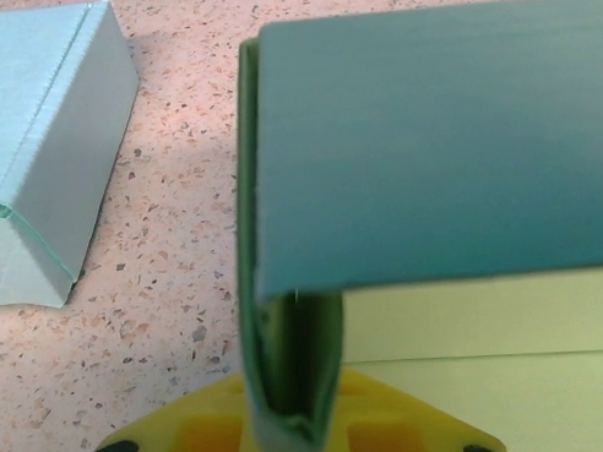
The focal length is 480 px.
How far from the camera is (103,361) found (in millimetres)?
142

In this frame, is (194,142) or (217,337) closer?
(217,337)

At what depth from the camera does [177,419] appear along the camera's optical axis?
69mm

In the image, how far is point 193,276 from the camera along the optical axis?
15.5 cm

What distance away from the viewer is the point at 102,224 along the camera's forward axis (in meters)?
0.170

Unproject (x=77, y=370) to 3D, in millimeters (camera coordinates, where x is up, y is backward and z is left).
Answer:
(-43, -141, 67)

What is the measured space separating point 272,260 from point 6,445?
12.6cm

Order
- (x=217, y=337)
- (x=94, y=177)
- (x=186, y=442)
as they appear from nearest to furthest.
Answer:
(x=186, y=442) < (x=217, y=337) < (x=94, y=177)

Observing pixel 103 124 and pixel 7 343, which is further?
pixel 103 124

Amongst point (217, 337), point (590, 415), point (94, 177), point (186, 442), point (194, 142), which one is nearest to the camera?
point (186, 442)

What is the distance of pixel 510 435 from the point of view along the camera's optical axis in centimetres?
11.6

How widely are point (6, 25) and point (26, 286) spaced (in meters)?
0.101

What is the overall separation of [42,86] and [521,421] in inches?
6.65

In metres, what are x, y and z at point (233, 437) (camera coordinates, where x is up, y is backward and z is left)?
(-0.032, -0.071, 0.010)

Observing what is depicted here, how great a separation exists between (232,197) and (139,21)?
5.23 inches

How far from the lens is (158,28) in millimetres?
237

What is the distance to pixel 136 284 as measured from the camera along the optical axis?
155mm

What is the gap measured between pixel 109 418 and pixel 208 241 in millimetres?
61

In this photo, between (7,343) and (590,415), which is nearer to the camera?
(590,415)

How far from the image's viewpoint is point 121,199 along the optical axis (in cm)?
17.6

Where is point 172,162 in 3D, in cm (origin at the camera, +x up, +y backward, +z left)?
(2.5, -18.4, 5.0)

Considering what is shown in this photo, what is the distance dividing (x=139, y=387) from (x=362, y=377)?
8.0cm

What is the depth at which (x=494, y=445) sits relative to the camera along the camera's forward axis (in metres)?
0.064
